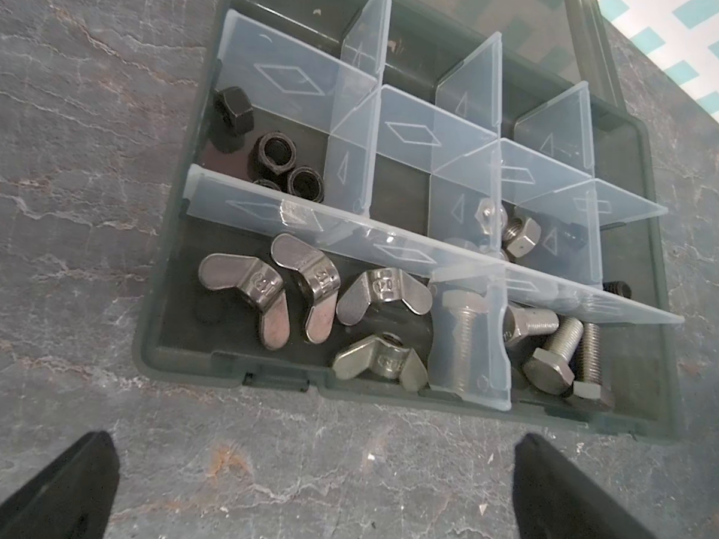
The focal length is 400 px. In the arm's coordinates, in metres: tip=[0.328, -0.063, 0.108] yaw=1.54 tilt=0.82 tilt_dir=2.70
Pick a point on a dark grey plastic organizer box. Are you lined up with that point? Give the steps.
Dark grey plastic organizer box: at (431, 123)
Where the gripper would land, going straight down: (217, 407)
Gap right in the picture ≈ 0.092 m
Gap up in the picture ≈ 0.128 m
Picture right, in the arm's axes = (cos(yaw), sin(yaw)) = (cos(1.54), sin(1.54)) = (0.031, 1.000)
Picture up, in the arm's axes = (-sin(yaw), cos(yaw)) = (-1.000, 0.031)
Move = gap right × picture right + gap up × picture up = 0.092 × (0.031, 1.000) + 0.128 × (-1.000, 0.031) = (-0.125, 0.096) m
New position = tip + move = (0.328, -0.063) + (-0.125, 0.096) = (0.203, 0.033) m
Distance to move = √((-0.125)² + 0.096²) = 0.158 m
Lined up (within 0.02 m)? 0.158 ≥ 0.02, so no
